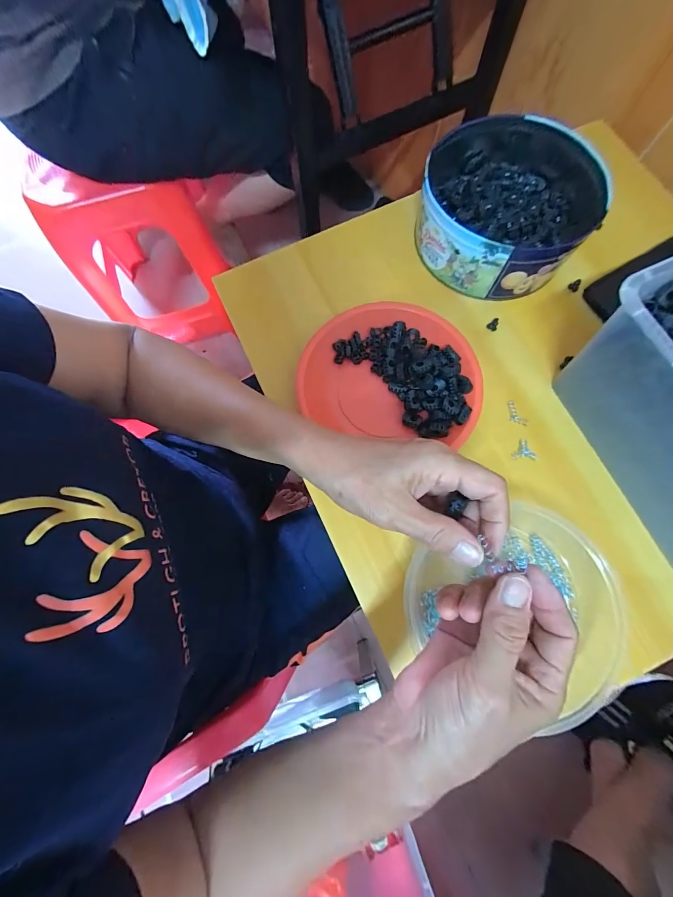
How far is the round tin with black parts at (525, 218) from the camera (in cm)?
40.2
